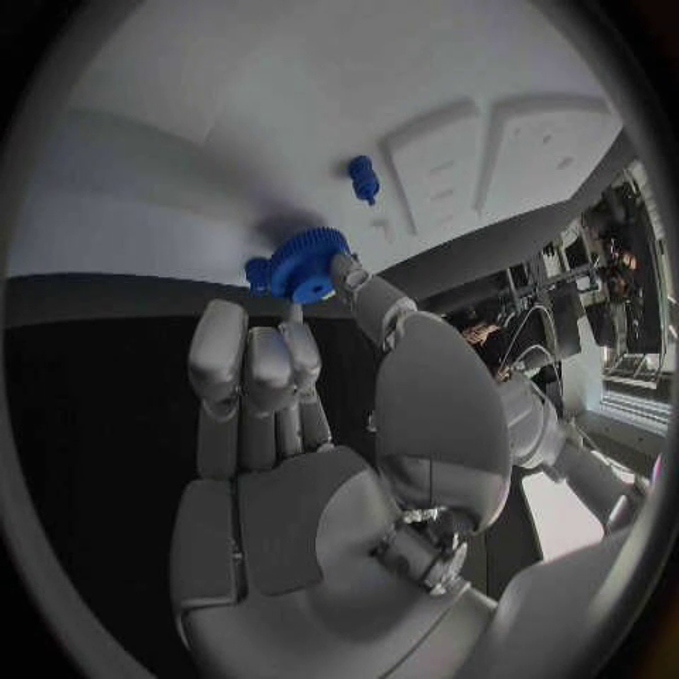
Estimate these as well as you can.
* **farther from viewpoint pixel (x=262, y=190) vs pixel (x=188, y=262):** pixel (x=188, y=262)
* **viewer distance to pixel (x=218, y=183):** 0.072 m
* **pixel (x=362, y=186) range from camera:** 0.084 m
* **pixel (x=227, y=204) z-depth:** 0.086 m
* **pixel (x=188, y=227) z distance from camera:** 0.087 m
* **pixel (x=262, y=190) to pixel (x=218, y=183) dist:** 0.024 m
